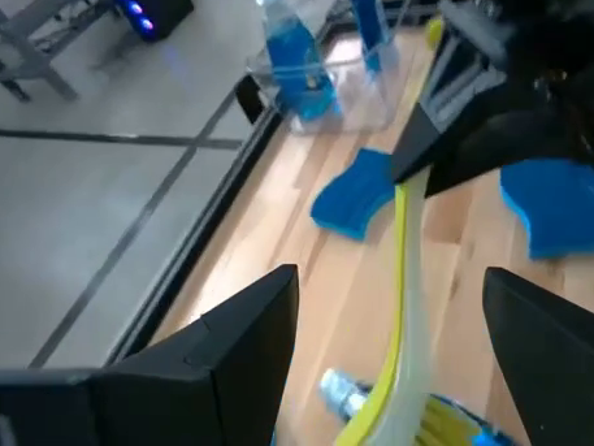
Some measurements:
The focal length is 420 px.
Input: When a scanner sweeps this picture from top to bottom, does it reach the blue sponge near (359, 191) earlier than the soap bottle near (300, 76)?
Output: No
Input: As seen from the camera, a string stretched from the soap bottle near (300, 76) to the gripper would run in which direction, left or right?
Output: Right
